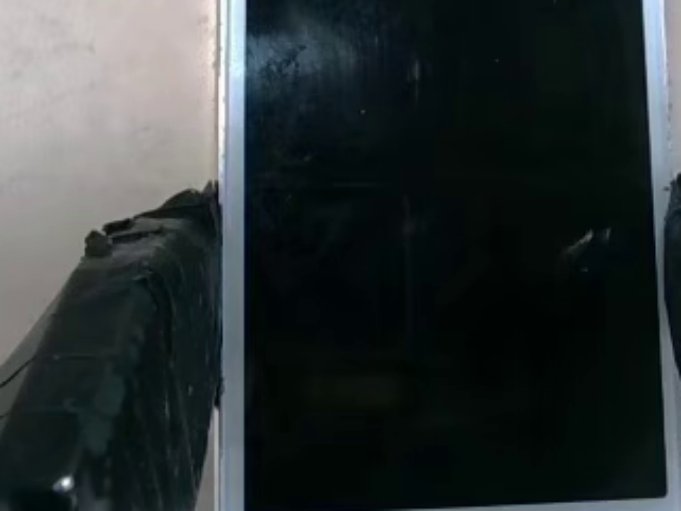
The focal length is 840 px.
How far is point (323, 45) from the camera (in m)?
0.100
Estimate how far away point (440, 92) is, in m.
0.100
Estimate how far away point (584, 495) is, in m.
0.095
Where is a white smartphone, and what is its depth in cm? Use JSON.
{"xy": [455, 469], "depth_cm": 9.4}
